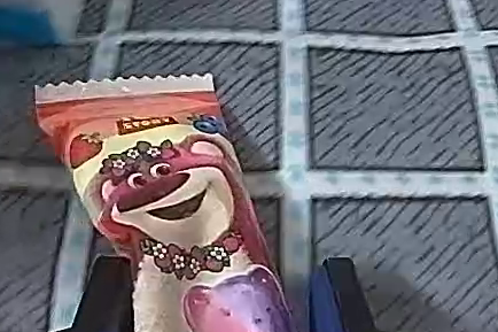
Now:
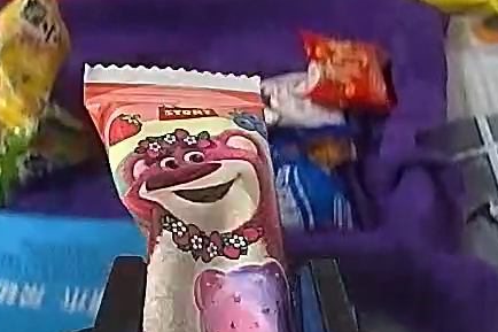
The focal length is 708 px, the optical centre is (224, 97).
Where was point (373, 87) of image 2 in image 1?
out of view
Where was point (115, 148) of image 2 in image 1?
moved
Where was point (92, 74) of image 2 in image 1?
moved
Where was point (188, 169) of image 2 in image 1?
moved
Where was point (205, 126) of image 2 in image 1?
moved
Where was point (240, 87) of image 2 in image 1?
moved
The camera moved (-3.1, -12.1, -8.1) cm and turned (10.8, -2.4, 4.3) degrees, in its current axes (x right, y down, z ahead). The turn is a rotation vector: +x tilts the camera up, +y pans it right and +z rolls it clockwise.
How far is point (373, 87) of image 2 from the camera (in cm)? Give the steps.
In image 1: out of view, so can't triangulate
Depth by eye ≈ 35.8 cm
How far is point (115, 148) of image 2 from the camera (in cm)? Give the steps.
In image 1: it moved, so can't triangulate
Depth by eye ≈ 12.9 cm
